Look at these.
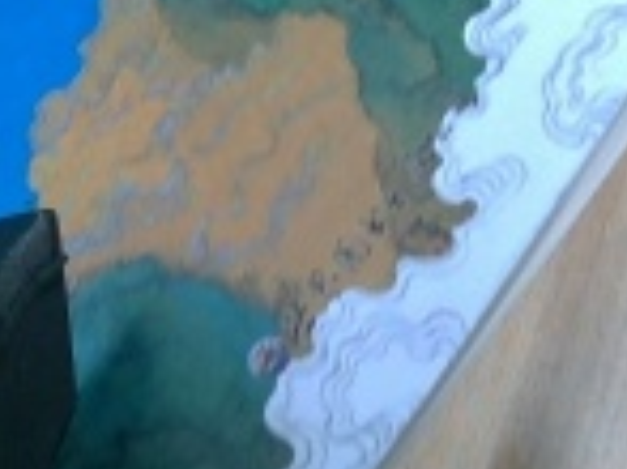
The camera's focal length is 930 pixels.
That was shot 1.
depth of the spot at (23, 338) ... 0.09m
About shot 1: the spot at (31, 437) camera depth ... 0.09m
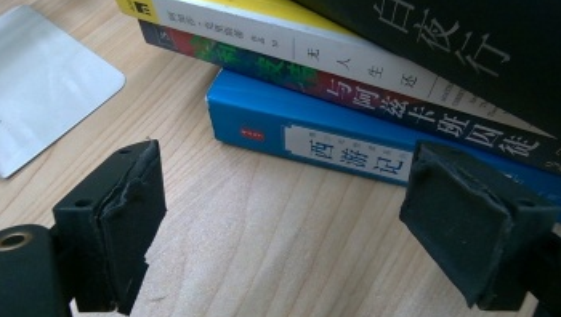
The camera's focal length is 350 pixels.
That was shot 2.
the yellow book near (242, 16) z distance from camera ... 0.12m
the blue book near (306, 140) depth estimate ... 0.14m
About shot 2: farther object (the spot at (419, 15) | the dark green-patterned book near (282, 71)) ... the dark green-patterned book near (282, 71)
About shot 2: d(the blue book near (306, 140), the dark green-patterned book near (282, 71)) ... 0.03m
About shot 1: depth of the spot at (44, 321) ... 0.09m
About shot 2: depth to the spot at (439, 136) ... 0.13m
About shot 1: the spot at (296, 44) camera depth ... 0.12m
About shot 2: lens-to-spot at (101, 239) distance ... 0.07m
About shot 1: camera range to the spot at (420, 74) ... 0.12m
